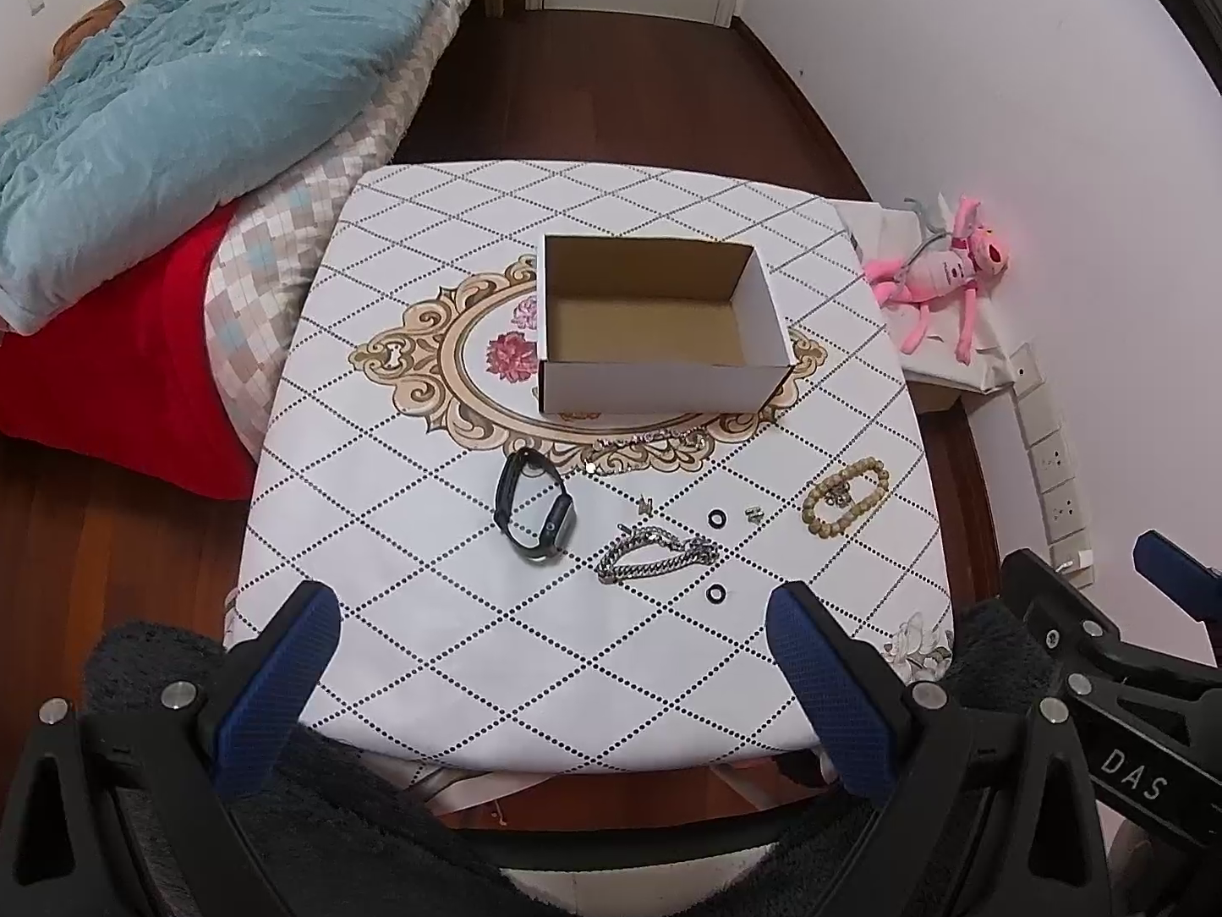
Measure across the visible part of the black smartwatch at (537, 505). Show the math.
Real size ≈ 5.1 cm
Opposite edges: (496, 492), (568, 516)
Size in pixels = sqrt((568 - 496)^2 + (516 - 492)^2) = 76 px
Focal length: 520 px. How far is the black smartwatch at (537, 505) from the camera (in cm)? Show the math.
Depth = focal length * real size / size in pixels = 520 * 5.1 / 76 = 34.9 cm
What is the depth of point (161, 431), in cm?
49.4
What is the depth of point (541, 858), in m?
0.278
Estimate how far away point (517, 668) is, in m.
0.312
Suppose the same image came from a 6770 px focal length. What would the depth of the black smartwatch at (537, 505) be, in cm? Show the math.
Depth = focal length * real size / size in pixels = 6770 * 5.1 / 76 = 454.3 cm
